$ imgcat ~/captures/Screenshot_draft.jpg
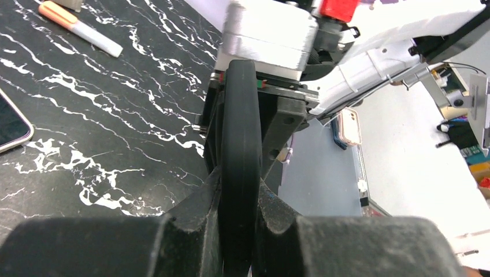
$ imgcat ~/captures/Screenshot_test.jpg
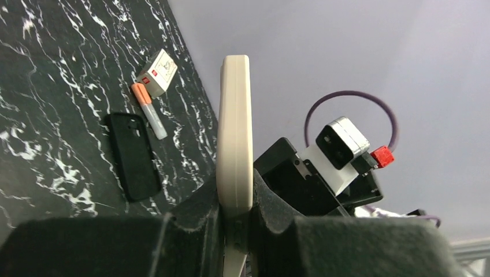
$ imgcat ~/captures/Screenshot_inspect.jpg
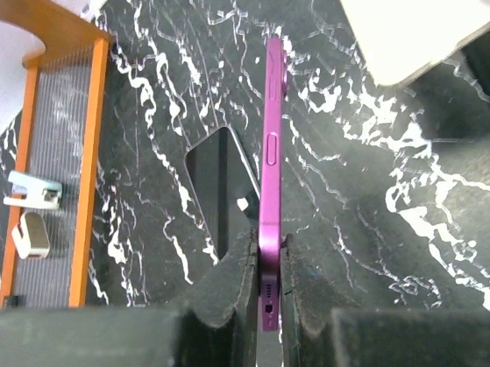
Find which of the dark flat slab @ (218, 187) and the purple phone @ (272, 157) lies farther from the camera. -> The dark flat slab.
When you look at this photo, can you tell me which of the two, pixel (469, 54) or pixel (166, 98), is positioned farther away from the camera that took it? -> Pixel (166, 98).
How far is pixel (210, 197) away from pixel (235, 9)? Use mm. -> 215 mm.
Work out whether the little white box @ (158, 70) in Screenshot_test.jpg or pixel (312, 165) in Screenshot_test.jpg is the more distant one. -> The little white box @ (158, 70) in Screenshot_test.jpg.
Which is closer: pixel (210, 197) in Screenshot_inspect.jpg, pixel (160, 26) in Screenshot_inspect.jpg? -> Pixel (210, 197) in Screenshot_inspect.jpg.
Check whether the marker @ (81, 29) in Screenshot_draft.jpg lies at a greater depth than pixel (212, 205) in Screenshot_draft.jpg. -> Yep.
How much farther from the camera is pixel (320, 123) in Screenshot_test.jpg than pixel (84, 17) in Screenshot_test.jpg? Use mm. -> 293 mm.
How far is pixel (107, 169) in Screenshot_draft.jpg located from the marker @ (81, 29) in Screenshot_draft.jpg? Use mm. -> 228 mm.
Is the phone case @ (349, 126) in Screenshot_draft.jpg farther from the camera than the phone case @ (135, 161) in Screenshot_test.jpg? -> Yep.
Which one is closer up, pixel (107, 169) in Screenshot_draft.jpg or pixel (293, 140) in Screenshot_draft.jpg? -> Pixel (107, 169) in Screenshot_draft.jpg.
